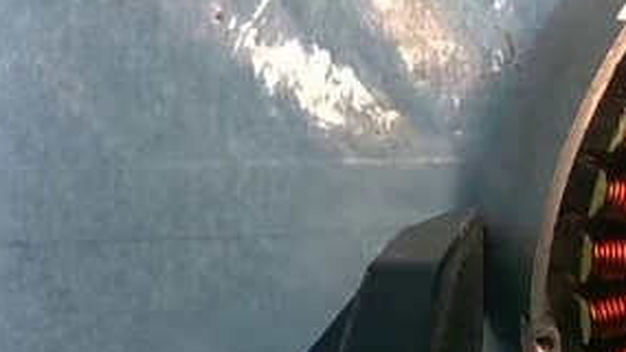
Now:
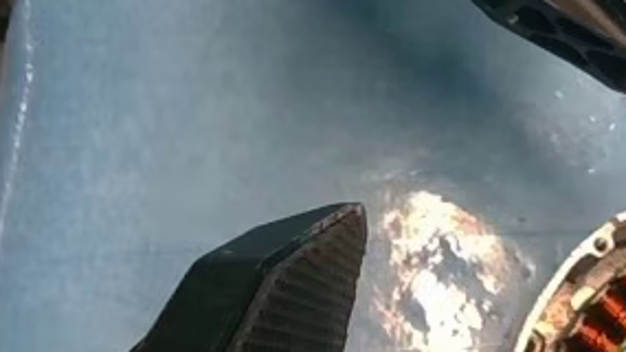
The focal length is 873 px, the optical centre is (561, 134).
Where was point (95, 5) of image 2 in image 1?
out of view
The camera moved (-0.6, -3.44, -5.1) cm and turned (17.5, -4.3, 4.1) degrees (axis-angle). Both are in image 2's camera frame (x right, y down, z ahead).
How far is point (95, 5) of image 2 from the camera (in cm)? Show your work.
Match in image 1: out of view, so can't triangulate
Estimated depth ≈ 18.4 cm
